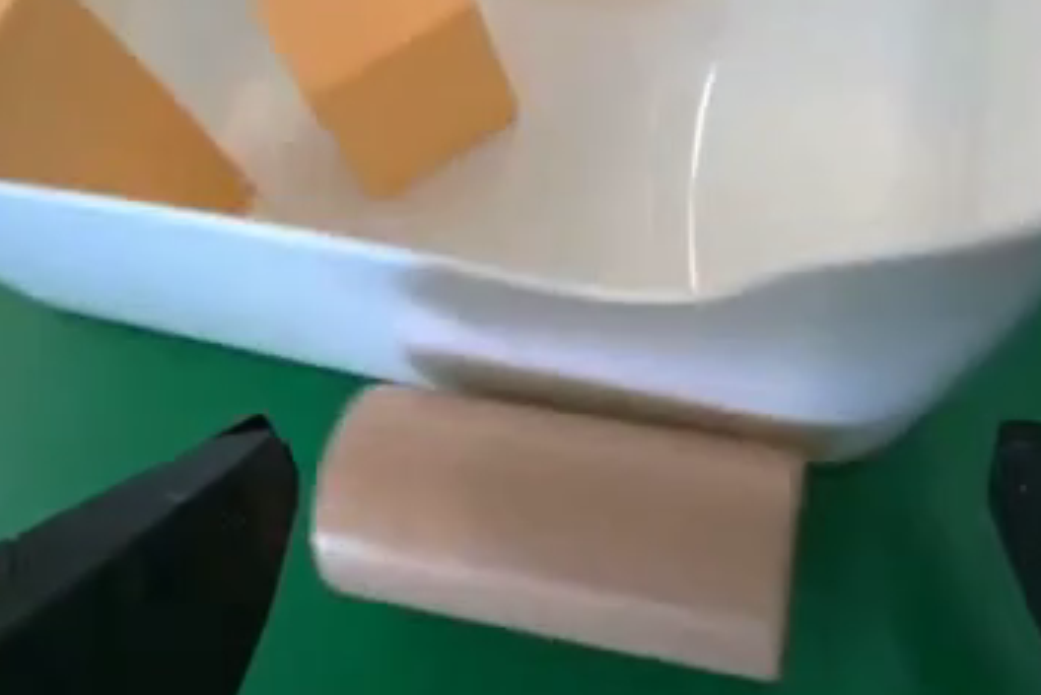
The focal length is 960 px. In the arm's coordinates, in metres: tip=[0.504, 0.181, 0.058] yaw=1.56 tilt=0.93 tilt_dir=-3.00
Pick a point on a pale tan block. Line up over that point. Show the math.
Pale tan block: pixel (584, 530)
Spot straight below the gripper: (652, 466)
Error right in the picture ≈ -0.008 m
Error up in the picture ≈ -0.006 m
Picture right, in the arm's axes = (cos(yaw), sin(yaw)) = (cos(1.56), sin(1.56)) = (0.011, 1.000)
Picture up, in the arm's axes = (-sin(yaw), cos(yaw)) = (-1.000, 0.011)
Move = error right * picture right + error up * picture up = -0.008 * (0.011, 1.000) + (-0.006) * (-1.000, 0.011) = (0.006, -0.008) m
Target = tip + move = (0.504, 0.181) + (0.006, -0.008) = (0.510, 0.173) m
Distance to move = sqrt(0.006^2 + (-0.008)^2) = 0.010 m
Already lined up (within 0.02 m)? 0.010 < 0.02, so yes
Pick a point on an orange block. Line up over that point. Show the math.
Orange block: pixel (371, 16)
Spot straight below the gripper: (652, 466)
Error right in the picture ≈ -0.039 m
Error up in the picture ≈ 0.073 m
Picture right, in the arm's axes = (cos(yaw), sin(yaw)) = (cos(1.56), sin(1.56)) = (0.011, 1.000)
Picture up, in the arm's axes = (-sin(yaw), cos(yaw)) = (-1.000, 0.011)
Move = error right * picture right + error up * picture up = -0.039 * (0.011, 1.000) + 0.073 * (-1.000, 0.011) = (-0.073, -0.038) m
Target = tip + move = (0.504, 0.181) + (-0.073, -0.038) = (0.431, 0.143) m
Distance to move = sqrt((-0.073)^2 + (-0.038)^2) = 0.082 m
Already lined up (within 0.02 m)? 0.082 >= 0.02, so no
